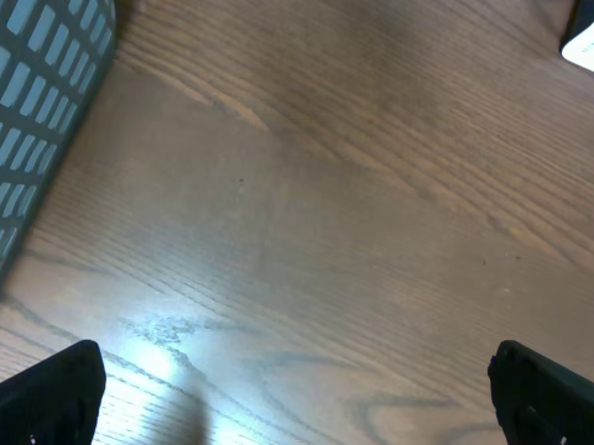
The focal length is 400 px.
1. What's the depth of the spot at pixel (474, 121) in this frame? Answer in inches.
16.5 in or so.
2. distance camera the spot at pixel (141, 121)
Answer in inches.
That's 15.0 in.
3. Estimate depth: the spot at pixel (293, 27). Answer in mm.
It's roughly 399 mm from the lens.
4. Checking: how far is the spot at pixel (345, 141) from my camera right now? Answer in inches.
It's roughly 15.9 in from the lens.
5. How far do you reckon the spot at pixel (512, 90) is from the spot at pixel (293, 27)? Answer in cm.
They're about 23.9 cm apart.
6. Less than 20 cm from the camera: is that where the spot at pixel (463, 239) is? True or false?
false
